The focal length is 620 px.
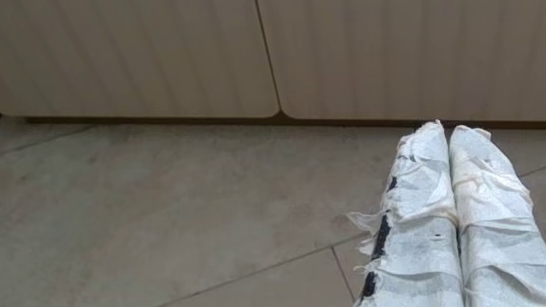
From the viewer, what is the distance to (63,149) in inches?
41.10

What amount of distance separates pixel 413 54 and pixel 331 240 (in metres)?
0.278

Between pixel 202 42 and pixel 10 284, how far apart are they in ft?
1.355

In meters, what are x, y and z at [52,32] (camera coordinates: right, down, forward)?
(-0.273, -0.152, 0.868)

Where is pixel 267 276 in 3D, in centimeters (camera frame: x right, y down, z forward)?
(-0.5, 16.6, 84.7)

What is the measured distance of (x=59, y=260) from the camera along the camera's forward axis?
911mm

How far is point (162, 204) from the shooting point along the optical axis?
37.31 inches

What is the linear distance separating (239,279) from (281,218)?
0.352 ft

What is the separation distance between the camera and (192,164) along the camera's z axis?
98.7 cm

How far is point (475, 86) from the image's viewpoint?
0.833 metres

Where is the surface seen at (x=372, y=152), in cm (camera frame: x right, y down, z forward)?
(15.4, -0.1, 94.6)

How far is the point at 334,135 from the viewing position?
97.5cm

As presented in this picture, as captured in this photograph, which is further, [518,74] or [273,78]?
[273,78]

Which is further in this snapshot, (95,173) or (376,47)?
(95,173)

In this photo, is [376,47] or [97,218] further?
[97,218]

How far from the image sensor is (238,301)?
82.9 cm

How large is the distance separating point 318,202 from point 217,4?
30.7 cm

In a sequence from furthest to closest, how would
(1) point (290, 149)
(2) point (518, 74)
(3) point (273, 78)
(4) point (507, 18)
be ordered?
(1) point (290, 149) > (3) point (273, 78) > (2) point (518, 74) > (4) point (507, 18)

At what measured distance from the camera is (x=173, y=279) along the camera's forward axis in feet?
2.837

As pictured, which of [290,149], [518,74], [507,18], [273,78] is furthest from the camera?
[290,149]

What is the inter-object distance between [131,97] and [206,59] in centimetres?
14.9

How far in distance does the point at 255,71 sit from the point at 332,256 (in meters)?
0.274

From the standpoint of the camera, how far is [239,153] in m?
0.986
